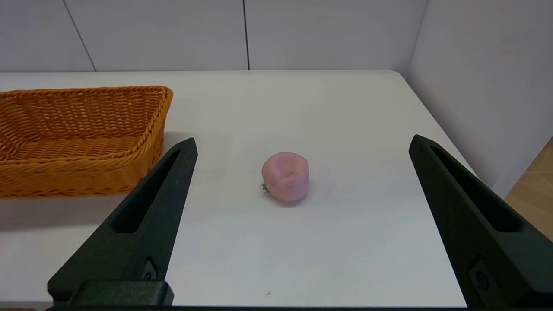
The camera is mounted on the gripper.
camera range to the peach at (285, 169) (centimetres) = 35.0
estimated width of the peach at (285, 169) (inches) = 2.3
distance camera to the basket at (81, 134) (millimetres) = 476
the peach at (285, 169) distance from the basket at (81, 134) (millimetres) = 373
